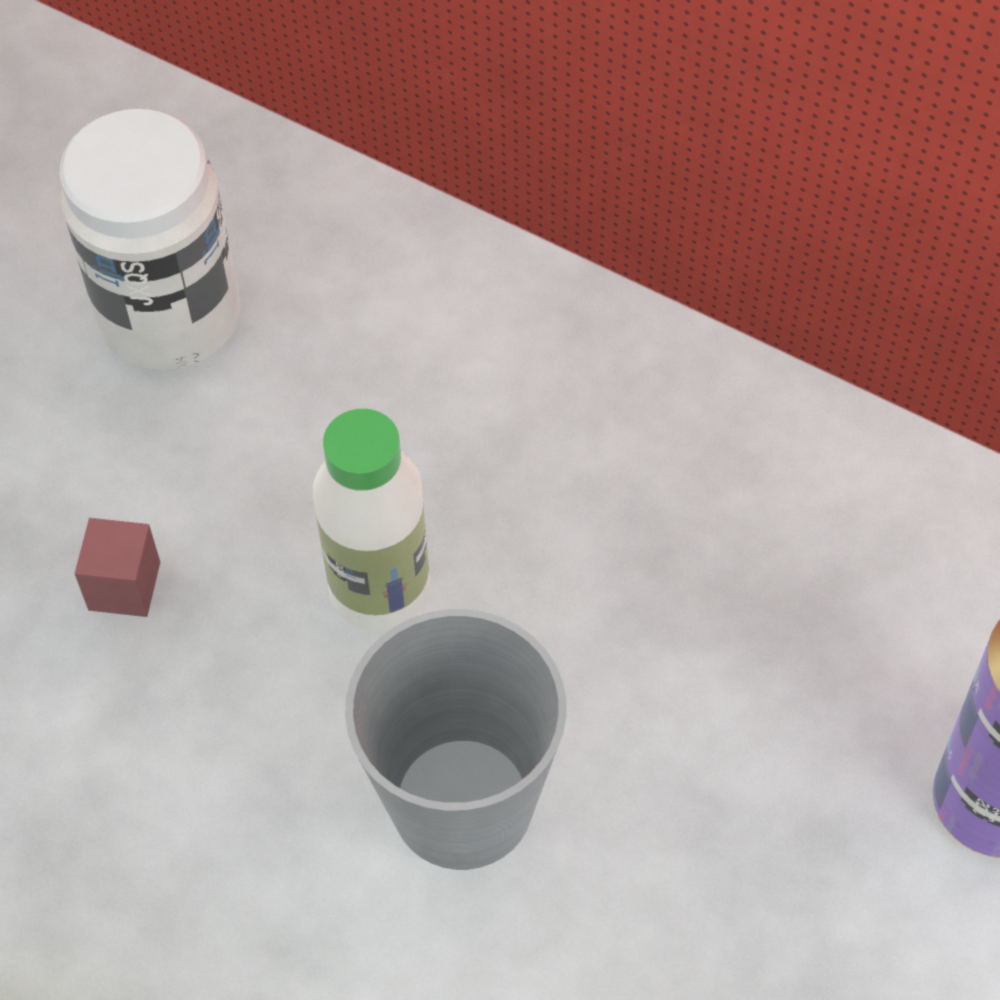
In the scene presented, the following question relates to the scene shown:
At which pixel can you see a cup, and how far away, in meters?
[457, 732], 0.903 meters

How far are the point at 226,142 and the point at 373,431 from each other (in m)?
0.287

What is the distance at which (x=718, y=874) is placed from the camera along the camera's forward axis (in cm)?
88.1

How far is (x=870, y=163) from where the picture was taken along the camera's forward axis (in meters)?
1.266

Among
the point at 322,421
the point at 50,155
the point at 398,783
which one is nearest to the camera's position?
the point at 398,783

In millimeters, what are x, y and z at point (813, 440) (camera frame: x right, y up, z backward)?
(142, 27, -986)

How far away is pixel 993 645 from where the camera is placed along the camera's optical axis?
0.785 m

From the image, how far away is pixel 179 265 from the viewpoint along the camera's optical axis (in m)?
0.943

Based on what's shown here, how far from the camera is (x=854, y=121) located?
49.03 inches

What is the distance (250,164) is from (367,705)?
1.130 ft

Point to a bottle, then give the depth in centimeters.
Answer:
(371, 522), 86.4 centimeters

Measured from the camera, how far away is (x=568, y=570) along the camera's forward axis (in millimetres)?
953

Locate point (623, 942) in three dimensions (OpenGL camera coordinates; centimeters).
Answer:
(4.9, -17.6, -86.7)

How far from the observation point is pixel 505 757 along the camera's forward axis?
0.904 m

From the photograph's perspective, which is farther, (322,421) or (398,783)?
(322,421)

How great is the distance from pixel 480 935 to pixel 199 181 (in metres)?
0.336

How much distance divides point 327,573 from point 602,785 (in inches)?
5.75

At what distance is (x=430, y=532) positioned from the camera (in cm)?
96.4

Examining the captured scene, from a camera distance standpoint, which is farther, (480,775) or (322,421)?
(322,421)
